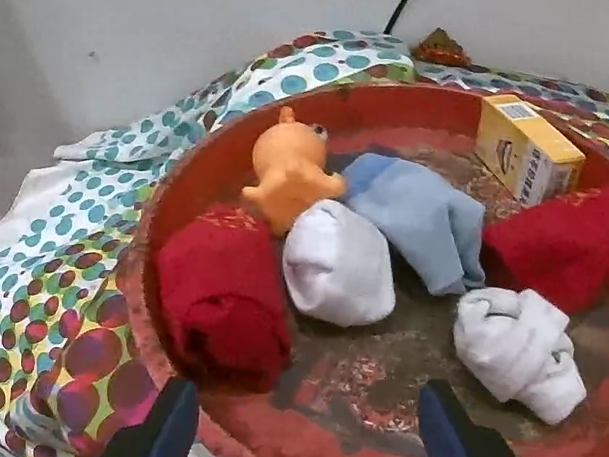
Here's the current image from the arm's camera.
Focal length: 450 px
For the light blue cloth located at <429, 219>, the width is 0.04m.
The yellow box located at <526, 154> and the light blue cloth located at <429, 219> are 0.11m apart.
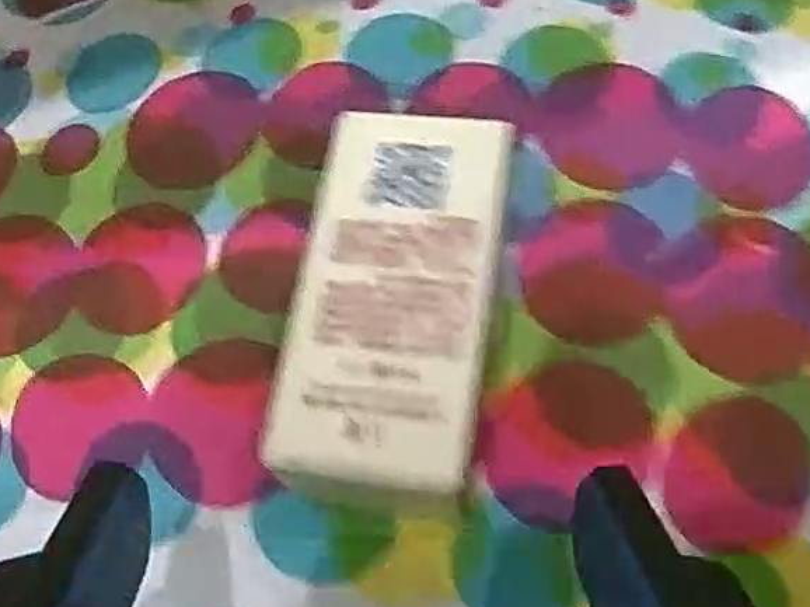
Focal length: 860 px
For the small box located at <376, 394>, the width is 0.03m.
